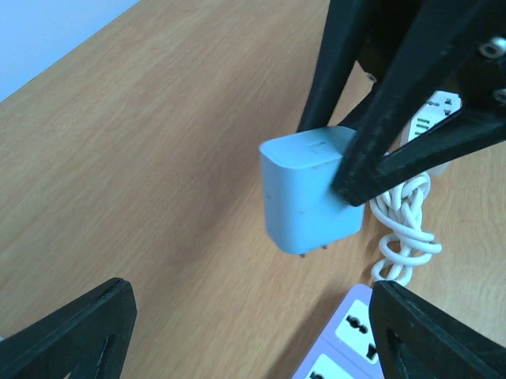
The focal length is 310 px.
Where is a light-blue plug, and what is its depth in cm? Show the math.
Location: (308, 217)
Edges: (304, 132), (318, 247)
Span in pixels = sqrt((318 - 304)**2 + (247 - 132)**2) = 116 px
True span ~ 4.7 cm
Depth = focal length * true span / span in pixels = 310 * 4.7 / 116 = 12.6 cm
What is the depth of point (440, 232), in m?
0.304
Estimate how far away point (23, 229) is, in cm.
32.3
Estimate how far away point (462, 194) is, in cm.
32.5
